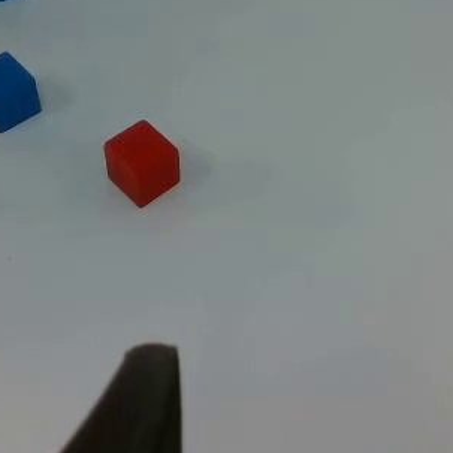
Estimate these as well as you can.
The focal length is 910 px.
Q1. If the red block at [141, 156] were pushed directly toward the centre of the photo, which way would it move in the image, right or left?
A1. right

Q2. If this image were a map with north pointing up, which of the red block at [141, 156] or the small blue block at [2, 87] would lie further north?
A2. the small blue block

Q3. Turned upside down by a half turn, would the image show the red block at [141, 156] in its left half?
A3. no

